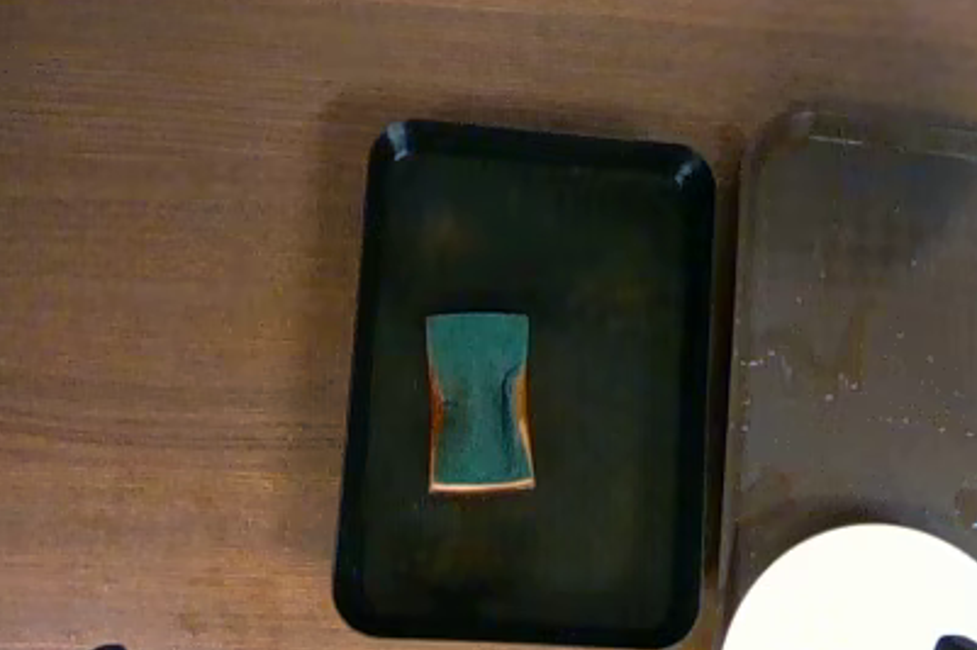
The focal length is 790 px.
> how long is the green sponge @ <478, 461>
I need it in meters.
Best guess, 0.093 m.
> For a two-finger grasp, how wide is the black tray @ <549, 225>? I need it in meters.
Best guess: 0.202 m.
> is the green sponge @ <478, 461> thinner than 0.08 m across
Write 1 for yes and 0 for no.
1
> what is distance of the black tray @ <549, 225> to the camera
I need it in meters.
The depth is 0.462 m.
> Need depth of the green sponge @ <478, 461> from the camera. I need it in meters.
About 0.417 m from the camera.
